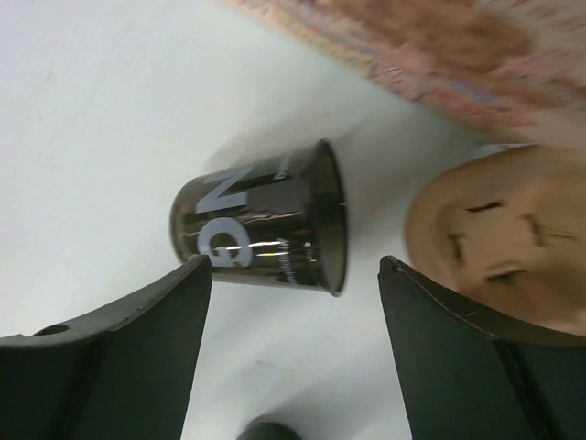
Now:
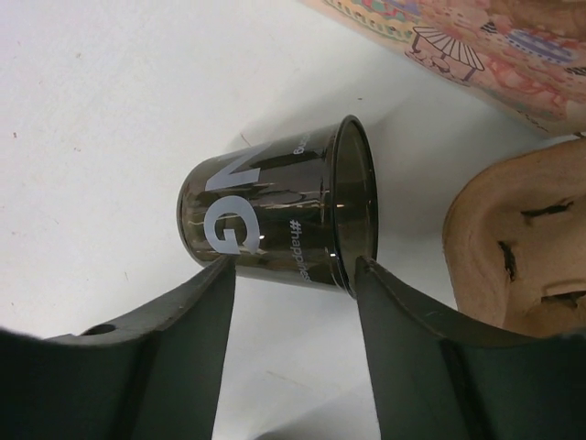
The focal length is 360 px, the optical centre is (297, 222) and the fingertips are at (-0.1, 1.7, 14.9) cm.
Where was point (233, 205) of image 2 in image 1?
[226, 226]
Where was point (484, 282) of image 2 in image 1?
[438, 272]
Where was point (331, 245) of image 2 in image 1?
[315, 254]
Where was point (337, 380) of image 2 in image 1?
[323, 364]
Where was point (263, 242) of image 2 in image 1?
[254, 257]
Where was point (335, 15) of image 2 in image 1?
[301, 43]
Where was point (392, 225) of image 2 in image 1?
[359, 224]
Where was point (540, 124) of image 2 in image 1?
[477, 134]
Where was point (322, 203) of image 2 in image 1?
[306, 220]
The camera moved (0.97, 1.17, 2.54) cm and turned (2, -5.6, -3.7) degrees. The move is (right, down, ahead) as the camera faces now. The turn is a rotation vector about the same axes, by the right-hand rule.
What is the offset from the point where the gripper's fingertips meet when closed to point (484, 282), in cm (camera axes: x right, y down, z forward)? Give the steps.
Same point in image 1: (438, 272)
Lens distortion: small
Without the rotation = (438, 272) rotated by (-2, 5.6, 3.7) degrees = (477, 298)
Shift in y = 298 - 282 = 16 px
Pixels from centre = 298 - 222 = 76 px
Depth = (focal length * move down - pixels from centre * move ahead) / shift = (360 * 1.17 - 76 * 2.54) / 16 = (421.2 - 193.04) / 16 = 228.16 / 16 = 14.3 cm
Right of the camera = (x - centre x) * depth / focal length = (484 - 297) * 14.3 / 360 = 7.4 cm
Down from the camera = (y - centre y) * depth / focal length = (282 - 222) * 14.3 / 360 = 2.4 cm
Offset = (right, down, depth) - fingertips = (7.4, 2.4, 14.3) - (-0.1, 1.7, 14.9) = (7.5, 0.7, -0.6) cm
If I closed now, would that point be between the fingertips? no
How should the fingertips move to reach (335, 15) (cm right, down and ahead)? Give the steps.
Same point in image 1: (301, 43)
Lens distortion: small
Without the rotation = (301, 43) rotated by (-2, 5.6, 3.7) degrees = (347, 59)
Shift in y = 59 - 15 = 44 px
Pixels from centre = 59 - 222 = -163 px
Depth = (focal length * move down - pixels from centre * move ahead) / shift = (360 * 1.17 - (-163) * 2.54) / 44 = (421.2 - (-414.02)) / 44 = 835.22 / 44 = 19.0 cm
Right of the camera ≈ 2.1 cm
Down from the camera ≈ -11.1 cm
Offset = (right, down, depth) - fingertips = (2.1, -11.1, 19.0) - (-0.1, 1.7, 14.9) = (2.2, -12.8, 4.1) cm
If I closed now, would that point be between the fingertips? no
